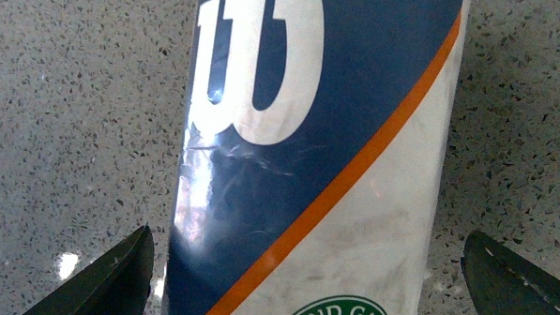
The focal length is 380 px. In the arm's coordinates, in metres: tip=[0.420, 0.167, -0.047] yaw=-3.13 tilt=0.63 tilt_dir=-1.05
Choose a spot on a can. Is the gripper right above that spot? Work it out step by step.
Can: pixel (319, 152)
Going straight down, the gripper lands at: (301, 239)
Error right in the picture ≈ 0.010 m
Error up in the picture ≈ 0.022 m
Picture right, in the arm's axes = (cos(yaw), sin(yaw)) = (cos(-3.13), sin(-3.13)) = (-1.000, -0.012)
Picture up, in the arm's axes = (-sin(yaw), cos(yaw)) = (0.012, -1.000)
Move = error right · picture right + error up · picture up = 0.010 · (-1.000, -0.012) + 0.022 · (0.012, -1.000) = (-0.010, -0.022) m
Target = tip + move = (0.420, 0.167) + (-0.010, -0.022) = (0.410, 0.145) m
Length of the move = √((-0.010)² + (-0.022)²) = 0.024 m
Lined up (within 0.02 m)? 0.024 ≥ 0.02, so no
